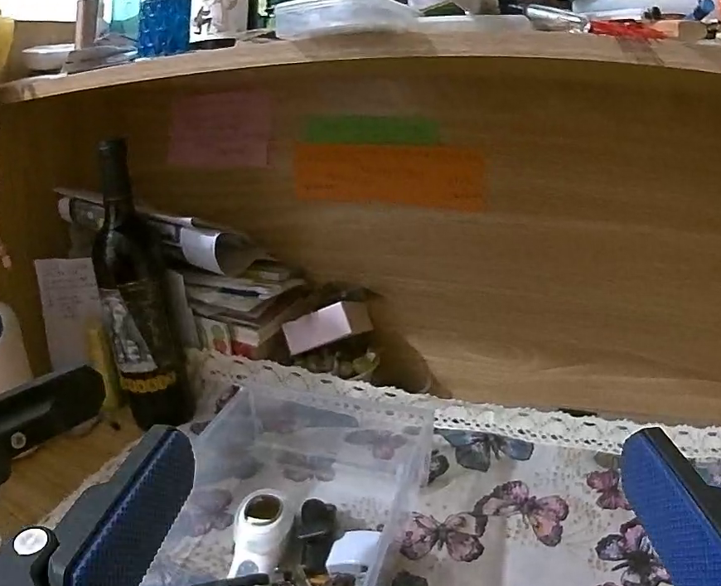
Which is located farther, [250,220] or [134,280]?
[250,220]

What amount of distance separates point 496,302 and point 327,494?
25.8 cm

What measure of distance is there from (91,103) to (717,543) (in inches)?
27.11

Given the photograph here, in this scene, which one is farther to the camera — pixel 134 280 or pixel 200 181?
pixel 200 181

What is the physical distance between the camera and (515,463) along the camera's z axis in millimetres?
427

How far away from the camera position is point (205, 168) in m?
0.589

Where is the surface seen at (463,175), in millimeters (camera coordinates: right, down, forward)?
(100, -115, 485)

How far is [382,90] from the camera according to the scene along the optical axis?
483mm

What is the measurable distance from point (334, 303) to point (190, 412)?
0.629 ft

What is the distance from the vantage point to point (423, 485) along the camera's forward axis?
408mm

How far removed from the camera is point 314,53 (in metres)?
0.279

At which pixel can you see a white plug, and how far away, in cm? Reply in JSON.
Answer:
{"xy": [351, 550], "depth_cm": 30.5}

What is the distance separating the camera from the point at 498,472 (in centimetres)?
41.8

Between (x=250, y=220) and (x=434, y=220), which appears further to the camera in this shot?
(x=250, y=220)

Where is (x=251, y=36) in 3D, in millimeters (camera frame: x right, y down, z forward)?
(-75, -168, 304)

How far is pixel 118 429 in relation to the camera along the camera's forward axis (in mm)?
494

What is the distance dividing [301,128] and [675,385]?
49.1 cm

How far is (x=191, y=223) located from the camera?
465 millimetres
